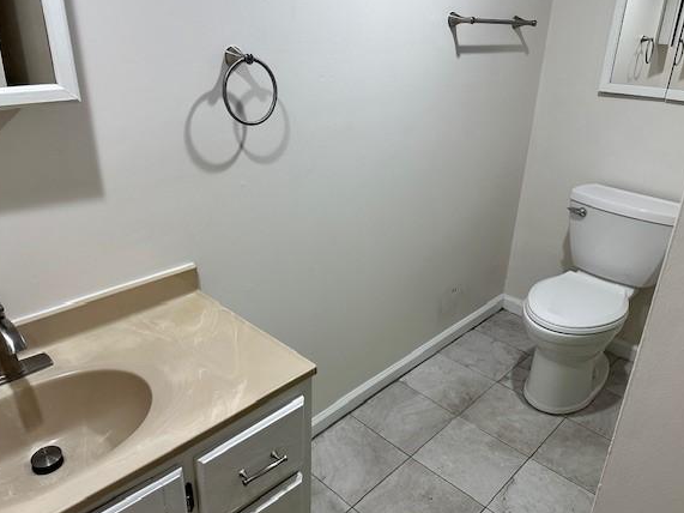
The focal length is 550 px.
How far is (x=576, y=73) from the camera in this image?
239 cm

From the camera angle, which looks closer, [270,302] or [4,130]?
[4,130]

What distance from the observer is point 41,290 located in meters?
1.21

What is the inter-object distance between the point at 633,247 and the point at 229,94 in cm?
172

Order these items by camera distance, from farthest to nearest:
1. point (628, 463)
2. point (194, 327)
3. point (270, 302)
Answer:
point (270, 302)
point (194, 327)
point (628, 463)

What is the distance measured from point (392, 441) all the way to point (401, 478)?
0.59 feet

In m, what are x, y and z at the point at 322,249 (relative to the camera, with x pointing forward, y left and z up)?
(1.82, 0.06, 0.02)

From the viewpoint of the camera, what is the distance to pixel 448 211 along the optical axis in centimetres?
234

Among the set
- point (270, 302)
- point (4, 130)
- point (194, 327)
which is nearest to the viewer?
point (4, 130)

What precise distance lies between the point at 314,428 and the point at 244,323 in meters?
0.90

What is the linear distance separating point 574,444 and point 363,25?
1705mm

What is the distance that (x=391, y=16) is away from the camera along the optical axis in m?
1.73

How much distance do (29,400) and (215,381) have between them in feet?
1.21

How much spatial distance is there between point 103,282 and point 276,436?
55 cm

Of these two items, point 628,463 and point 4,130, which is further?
point 4,130

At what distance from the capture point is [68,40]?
3.31ft

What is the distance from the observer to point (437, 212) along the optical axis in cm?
228

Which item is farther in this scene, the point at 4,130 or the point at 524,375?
the point at 524,375

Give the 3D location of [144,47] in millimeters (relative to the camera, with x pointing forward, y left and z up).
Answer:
(1199, 431, 456)

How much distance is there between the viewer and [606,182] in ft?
7.97

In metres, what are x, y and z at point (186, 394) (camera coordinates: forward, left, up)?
(1.10, 0.31, -0.28)

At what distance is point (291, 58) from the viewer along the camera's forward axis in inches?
58.6

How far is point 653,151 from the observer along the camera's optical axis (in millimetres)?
2266
